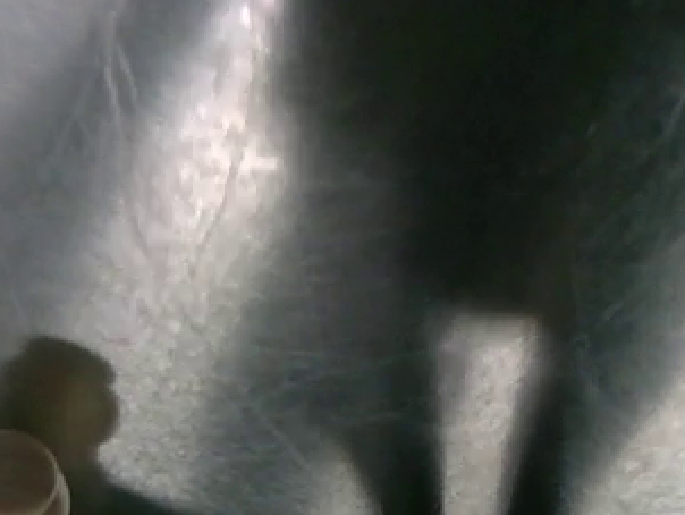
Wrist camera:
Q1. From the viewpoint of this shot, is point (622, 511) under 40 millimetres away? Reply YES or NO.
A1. NO.

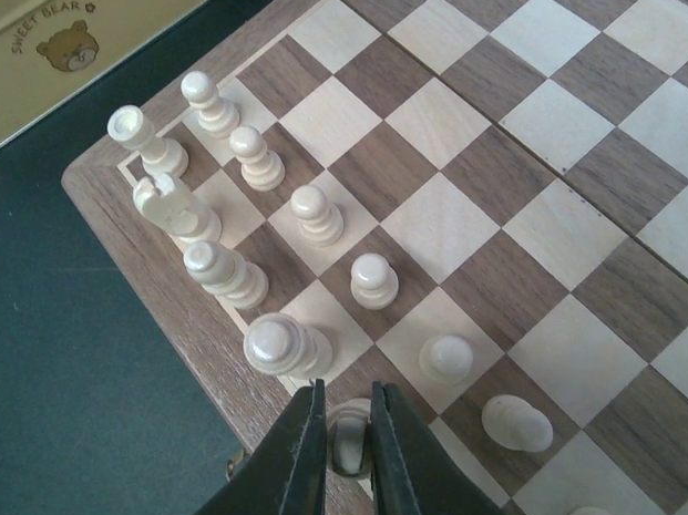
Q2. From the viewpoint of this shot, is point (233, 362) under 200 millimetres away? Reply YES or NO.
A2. YES.

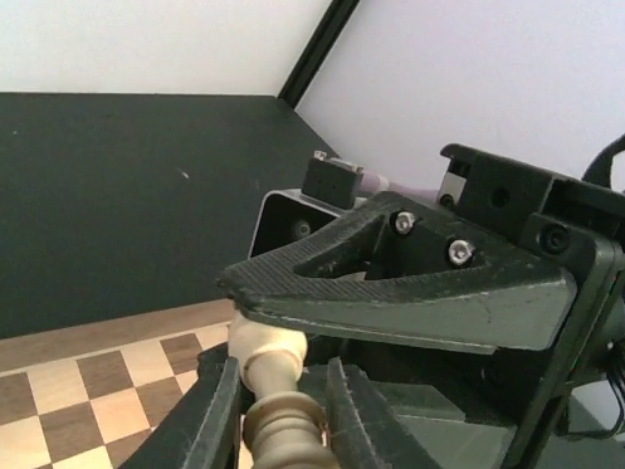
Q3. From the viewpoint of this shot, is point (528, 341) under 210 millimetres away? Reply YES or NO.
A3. YES.

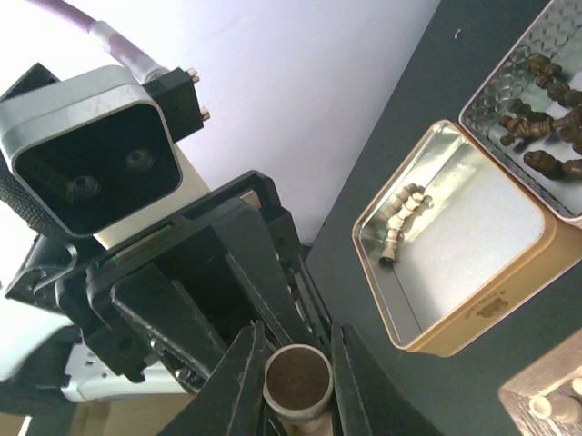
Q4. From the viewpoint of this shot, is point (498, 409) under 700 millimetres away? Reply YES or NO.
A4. YES.

